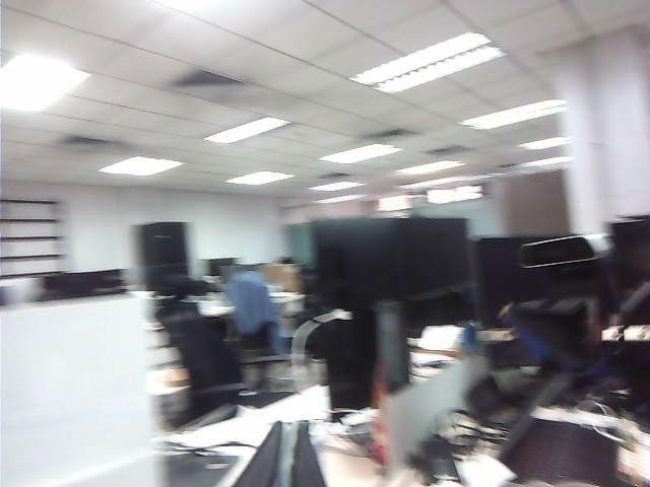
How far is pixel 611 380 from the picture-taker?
446mm

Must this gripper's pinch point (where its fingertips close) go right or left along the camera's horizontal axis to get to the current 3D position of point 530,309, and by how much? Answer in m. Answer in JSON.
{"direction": "right", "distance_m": 0.182}

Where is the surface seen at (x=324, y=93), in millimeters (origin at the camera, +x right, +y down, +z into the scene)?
(-69, -1121, 3423)

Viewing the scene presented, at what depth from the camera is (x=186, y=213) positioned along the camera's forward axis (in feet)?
19.777

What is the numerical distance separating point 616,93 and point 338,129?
220.0cm

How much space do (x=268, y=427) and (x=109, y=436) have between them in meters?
0.650

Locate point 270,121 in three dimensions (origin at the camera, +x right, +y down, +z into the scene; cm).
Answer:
(-53.7, -105.2, 392.5)

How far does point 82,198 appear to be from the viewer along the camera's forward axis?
5.939 meters

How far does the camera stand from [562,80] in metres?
3.144

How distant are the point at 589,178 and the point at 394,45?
1567 mm

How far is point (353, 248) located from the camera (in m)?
1.135

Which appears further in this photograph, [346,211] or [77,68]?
[346,211]

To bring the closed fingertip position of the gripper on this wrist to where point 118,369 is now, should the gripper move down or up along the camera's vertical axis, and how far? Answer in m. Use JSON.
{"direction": "down", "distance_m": 0.153}

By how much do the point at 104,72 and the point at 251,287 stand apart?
1.663 m

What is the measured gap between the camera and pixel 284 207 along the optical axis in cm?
583.4

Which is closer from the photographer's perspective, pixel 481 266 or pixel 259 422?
pixel 481 266

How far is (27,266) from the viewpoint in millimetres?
5675

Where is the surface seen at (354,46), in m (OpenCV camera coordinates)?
(0.126, -1.181, 2.748)

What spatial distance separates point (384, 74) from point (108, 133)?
96.59 inches

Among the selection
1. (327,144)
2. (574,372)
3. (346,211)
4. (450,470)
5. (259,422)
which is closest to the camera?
(574,372)

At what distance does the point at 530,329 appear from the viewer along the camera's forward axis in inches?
15.87

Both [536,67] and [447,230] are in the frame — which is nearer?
[447,230]

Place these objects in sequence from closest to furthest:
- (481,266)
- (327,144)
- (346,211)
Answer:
(481,266)
(327,144)
(346,211)

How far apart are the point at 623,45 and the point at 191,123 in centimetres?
317.3

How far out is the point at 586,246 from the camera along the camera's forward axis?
0.445 metres

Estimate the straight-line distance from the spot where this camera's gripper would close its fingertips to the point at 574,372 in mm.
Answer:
449

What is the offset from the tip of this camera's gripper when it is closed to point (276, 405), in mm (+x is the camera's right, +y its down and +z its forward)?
(-171, 472, 1368)
